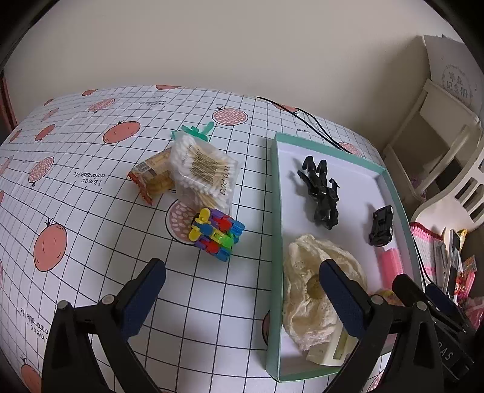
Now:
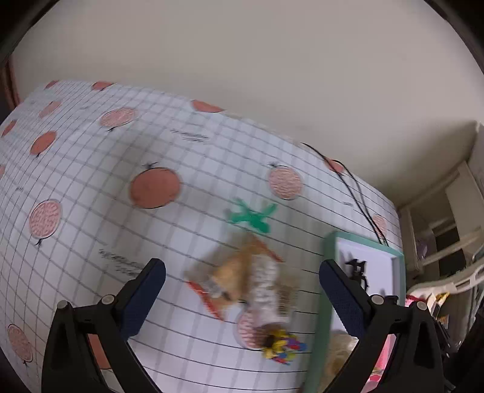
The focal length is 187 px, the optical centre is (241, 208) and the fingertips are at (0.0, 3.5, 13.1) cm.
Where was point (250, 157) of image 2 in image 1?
[198, 106]
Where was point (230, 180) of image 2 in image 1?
[178, 119]
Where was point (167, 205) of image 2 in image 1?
[127, 138]
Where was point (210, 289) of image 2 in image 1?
[140, 169]
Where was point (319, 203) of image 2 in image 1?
[267, 127]
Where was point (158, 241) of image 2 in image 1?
[115, 158]
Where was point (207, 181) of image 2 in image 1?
[159, 122]
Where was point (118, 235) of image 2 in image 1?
[89, 161]
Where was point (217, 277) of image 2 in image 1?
[148, 161]
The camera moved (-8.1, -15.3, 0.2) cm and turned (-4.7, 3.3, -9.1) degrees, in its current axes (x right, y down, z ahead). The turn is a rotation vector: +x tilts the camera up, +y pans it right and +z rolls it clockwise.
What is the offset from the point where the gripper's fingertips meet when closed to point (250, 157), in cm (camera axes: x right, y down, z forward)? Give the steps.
Match in image 1: (198, 106)
Lens distortion: too large to triangulate
Estimated depth: about 29.2 cm
Right of the camera: about 1.4 cm
Down from the camera: about -8.2 cm
Offset = (right, down, depth) - fingertips = (1.4, -8.2, 29.2) - (0.0, 3.5, 13.1) = (1.4, -11.7, 16.1) cm
Between the fingers? no
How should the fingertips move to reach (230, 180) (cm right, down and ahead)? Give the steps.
Match in image 1: (178, 119)
Lens distortion: too large to triangulate
Estimated depth: about 26.1 cm
Right of the camera = (x - centre x) * depth / focal length = (230 - 241) * 26.1 / 187 = -1.5 cm
Down from the camera = (y - centre y) * depth / focal length = (180 - 208) * 26.1 / 187 = -3.9 cm
Offset = (right, down, depth) - fingertips = (-1.5, -3.9, 26.1) - (0.0, 3.5, 13.1) = (-1.5, -7.4, 13.0) cm
Between the fingers? no
